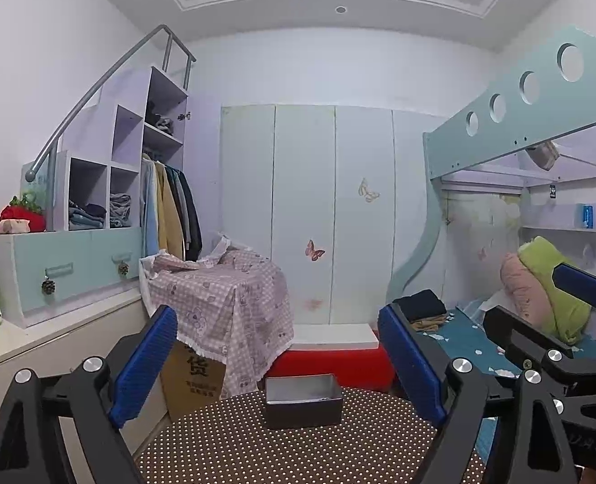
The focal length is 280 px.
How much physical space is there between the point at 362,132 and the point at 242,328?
1.429 metres

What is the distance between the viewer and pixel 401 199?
1753mm

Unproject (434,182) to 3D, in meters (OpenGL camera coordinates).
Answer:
(0.924, 0.392, -1.699)

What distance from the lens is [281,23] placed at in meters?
1.703

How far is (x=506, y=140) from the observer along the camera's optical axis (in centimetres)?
81.6

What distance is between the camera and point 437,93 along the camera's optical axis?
1.703 meters

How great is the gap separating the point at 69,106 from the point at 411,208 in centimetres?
215.1

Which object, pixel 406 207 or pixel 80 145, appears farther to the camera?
pixel 406 207

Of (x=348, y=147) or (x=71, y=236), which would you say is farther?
(x=348, y=147)

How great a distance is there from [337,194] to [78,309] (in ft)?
5.134

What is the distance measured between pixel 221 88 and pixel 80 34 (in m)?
1.125

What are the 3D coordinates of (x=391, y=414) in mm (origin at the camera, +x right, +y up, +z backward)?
(197, -354, -475)

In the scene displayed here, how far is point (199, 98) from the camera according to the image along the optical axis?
66.47 inches

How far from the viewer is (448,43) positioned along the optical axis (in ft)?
5.465

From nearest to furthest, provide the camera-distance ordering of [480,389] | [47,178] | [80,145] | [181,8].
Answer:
[480,389] → [47,178] → [80,145] → [181,8]

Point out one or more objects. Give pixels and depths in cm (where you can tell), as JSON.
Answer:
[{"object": "dotted bench", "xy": [302, 462], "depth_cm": 35.7}, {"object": "bunk rail", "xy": [527, 87]}]

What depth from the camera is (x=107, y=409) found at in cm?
5.9

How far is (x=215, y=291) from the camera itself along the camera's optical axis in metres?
1.071
